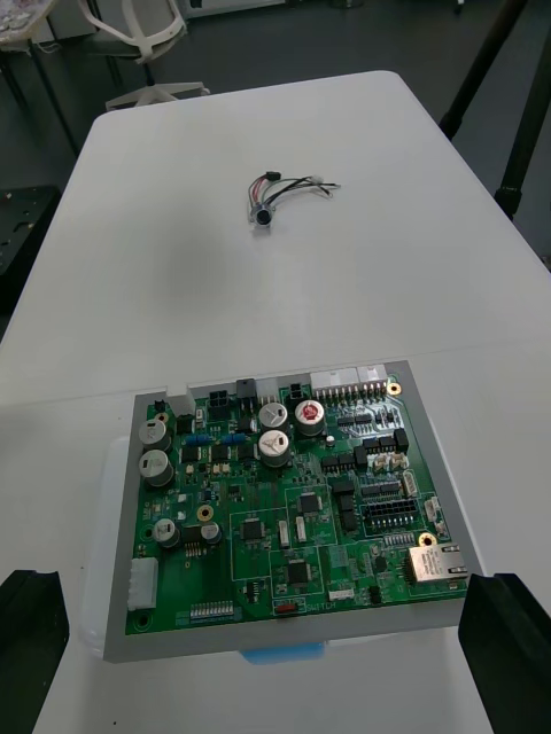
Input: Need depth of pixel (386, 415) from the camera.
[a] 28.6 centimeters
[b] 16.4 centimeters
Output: a
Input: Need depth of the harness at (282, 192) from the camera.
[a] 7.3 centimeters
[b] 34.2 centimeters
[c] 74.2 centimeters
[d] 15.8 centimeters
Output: c
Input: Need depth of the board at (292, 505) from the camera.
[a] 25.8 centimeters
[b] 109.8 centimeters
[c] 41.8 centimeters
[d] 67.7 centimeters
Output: a
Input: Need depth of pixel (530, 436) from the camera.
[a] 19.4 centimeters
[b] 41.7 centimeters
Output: b
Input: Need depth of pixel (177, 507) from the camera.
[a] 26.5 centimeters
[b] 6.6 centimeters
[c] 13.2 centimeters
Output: a
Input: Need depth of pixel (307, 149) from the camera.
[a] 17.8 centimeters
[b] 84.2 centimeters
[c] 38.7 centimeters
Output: b
